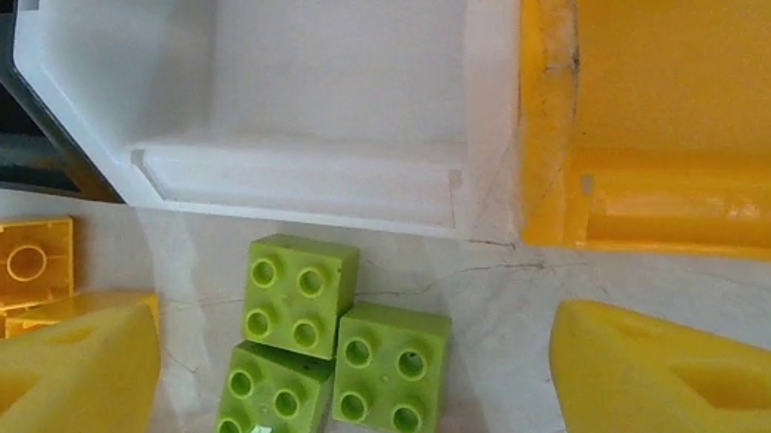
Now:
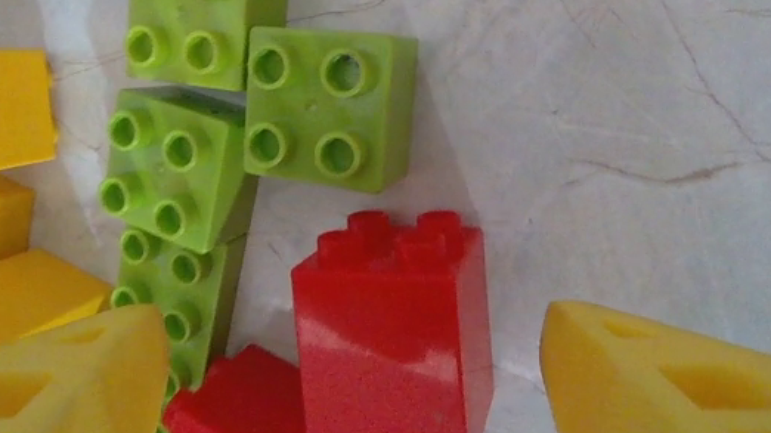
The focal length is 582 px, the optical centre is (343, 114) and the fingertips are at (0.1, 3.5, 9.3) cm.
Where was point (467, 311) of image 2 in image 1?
out of view
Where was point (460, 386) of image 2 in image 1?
out of view
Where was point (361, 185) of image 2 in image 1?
out of view
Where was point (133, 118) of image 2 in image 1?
[248, 375]
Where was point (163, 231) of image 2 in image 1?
out of view
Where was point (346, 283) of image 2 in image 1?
out of view
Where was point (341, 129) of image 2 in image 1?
[408, 400]
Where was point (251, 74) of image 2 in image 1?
[342, 354]
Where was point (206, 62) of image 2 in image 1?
[308, 341]
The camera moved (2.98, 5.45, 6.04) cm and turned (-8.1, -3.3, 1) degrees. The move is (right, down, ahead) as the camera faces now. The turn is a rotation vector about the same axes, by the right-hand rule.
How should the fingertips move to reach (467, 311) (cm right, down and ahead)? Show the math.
Match in image 1: out of view, so can't triangulate
Estimated depth ≈ 10.8 cm
Right of the camera = (x - centre x) * depth / focal length = (467 - 343) * 10.8 / 582 = 2.3 cm
Down from the camera = (y - centre y) * depth / focal length = (311 - 114) * 10.8 / 582 = 3.7 cm
Offset = (right, down, depth) - fingertips = (2.3, 3.7, 10.8) - (0.1, 3.5, 9.3) = (2.2, 0.2, 1.5) cm
Is that point where the fingertips would close? maybe
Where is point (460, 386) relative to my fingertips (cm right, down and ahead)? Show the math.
Match in image 1: out of view, so can't triangulate
Estimated depth ≈ 10.1 cm
Right of the camera = (x - centre x) * depth / focal length = (460 - 343) * 10.1 / 582 = 2.0 cm
Down from the camera = (y - centre y) * depth / focal length = (386 - 114) * 10.1 / 582 = 4.7 cm
Offset = (right, down, depth) - fingertips = (2.0, 4.7, 10.1) - (0.1, 3.5, 9.3) = (1.9, 1.2, 0.8) cm
Is that point where the fingertips would close? maybe
